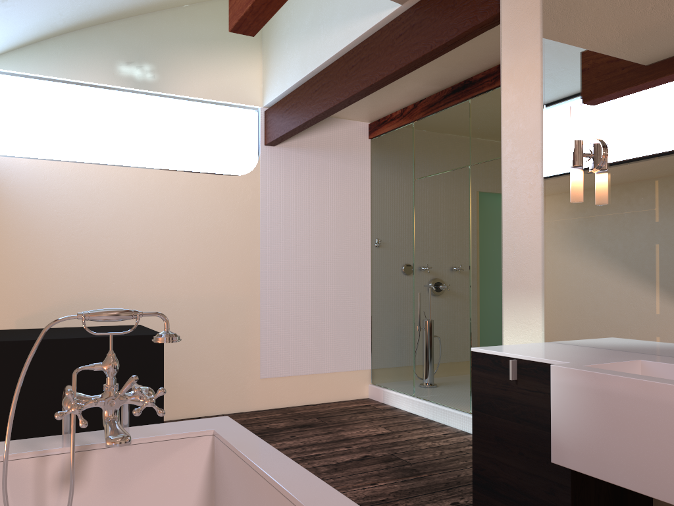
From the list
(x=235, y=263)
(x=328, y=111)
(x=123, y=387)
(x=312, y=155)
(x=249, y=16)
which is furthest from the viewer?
(x=312, y=155)

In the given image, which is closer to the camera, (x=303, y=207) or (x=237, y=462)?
(x=237, y=462)

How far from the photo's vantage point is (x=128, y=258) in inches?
171

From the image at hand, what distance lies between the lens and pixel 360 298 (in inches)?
207

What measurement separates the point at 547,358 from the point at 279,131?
3.36 meters

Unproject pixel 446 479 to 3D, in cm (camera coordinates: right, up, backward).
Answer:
(60, -111, -319)

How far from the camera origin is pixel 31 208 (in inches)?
159

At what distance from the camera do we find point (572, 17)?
211 cm

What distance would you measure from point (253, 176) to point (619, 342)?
11.4ft

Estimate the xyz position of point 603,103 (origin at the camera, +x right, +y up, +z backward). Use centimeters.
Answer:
(90, 58, -197)

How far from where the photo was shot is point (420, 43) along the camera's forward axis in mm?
2965

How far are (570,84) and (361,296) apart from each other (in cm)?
335

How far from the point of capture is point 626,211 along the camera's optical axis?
6.18 ft

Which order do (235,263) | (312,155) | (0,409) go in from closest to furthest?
(0,409) < (235,263) < (312,155)

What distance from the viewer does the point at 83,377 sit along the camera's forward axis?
3173 millimetres

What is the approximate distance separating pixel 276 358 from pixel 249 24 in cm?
315

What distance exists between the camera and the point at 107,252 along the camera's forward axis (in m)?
4.27

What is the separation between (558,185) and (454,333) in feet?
7.48

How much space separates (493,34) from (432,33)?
2.55 feet

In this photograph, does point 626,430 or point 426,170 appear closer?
point 626,430

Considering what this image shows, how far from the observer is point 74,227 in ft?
13.7

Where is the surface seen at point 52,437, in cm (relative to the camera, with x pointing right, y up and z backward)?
(-78, -44, -160)
